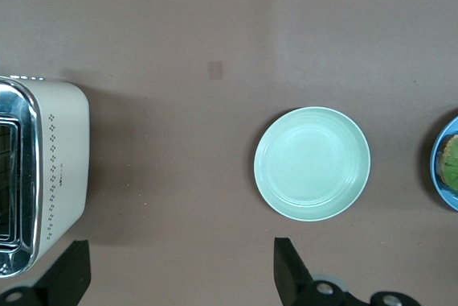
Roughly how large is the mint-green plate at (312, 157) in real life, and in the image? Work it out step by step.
Real size ≈ 19.9 cm
Opposite edges: (254, 164), (370, 164)
Apparent size = 370 - 254 = 116 px
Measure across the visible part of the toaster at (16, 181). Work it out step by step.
Real size ≈ 24.3 cm
Opposite edges: (16, 76), (16, 274)
Apparent size = 274 - 76 = 198 px
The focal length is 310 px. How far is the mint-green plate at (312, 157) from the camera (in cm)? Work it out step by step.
Depth = focal length · real size / apparent size = 310 · 19.9 / 116 = 53.2 cm
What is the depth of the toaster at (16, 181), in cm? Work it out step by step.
Depth = focal length · real size / apparent size = 310 · 24.3 / 198 = 38.0 cm
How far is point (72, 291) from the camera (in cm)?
13.0
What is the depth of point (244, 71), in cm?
53.0
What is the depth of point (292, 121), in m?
0.528
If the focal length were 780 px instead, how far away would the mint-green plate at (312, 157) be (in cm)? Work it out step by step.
Depth = focal length · real size / apparent size = 780 · 19.9 / 116 = 133.8 cm
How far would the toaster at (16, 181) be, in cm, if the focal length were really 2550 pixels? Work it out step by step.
Depth = focal length · real size / apparent size = 2550 · 24.3 / 198 = 313.0 cm
